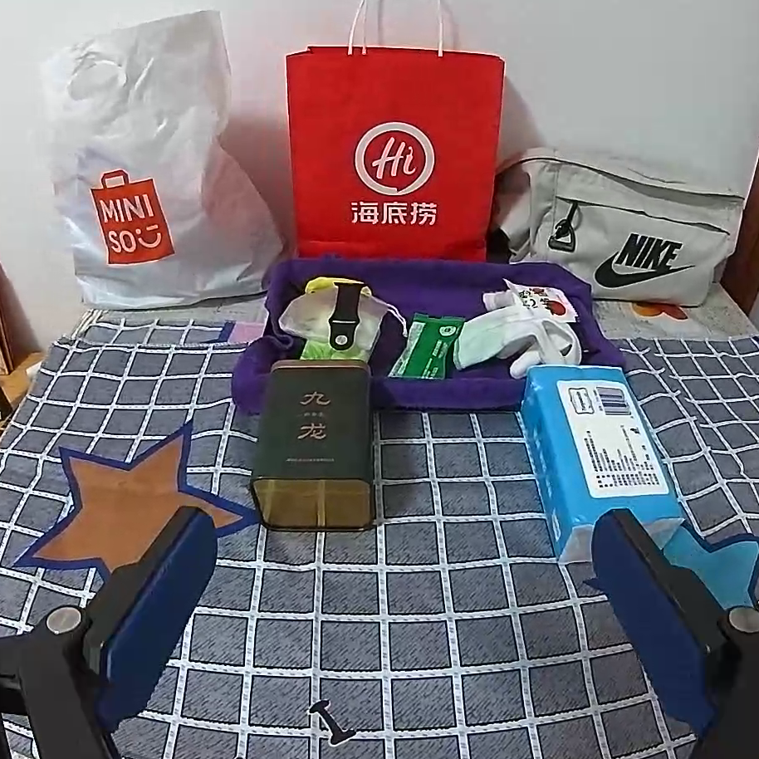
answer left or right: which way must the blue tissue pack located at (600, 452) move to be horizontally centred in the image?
left
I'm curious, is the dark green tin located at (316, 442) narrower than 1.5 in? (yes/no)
No
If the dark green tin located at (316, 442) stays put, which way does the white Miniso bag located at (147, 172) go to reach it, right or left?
right
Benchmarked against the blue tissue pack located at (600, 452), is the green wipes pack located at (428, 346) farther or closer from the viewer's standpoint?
farther
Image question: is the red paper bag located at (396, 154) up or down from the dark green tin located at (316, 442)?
up
